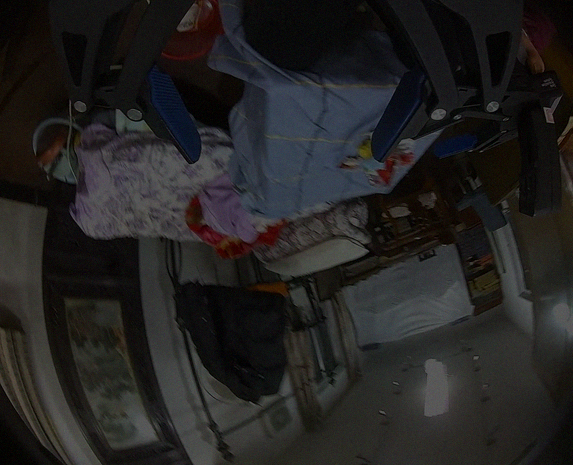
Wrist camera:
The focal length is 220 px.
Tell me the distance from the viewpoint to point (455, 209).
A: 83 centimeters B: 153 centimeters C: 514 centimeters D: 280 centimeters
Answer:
B
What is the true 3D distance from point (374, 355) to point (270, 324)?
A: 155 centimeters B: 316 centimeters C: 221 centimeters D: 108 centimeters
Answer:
B
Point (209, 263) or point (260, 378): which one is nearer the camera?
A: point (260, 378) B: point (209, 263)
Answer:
A
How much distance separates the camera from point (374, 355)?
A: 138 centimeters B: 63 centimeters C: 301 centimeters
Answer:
C
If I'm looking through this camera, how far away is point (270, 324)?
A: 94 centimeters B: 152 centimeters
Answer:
A
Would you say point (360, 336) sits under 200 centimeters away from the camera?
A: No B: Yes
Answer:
A
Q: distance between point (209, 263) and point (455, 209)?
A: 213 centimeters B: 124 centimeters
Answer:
A
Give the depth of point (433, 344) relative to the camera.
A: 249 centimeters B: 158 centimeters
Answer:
A
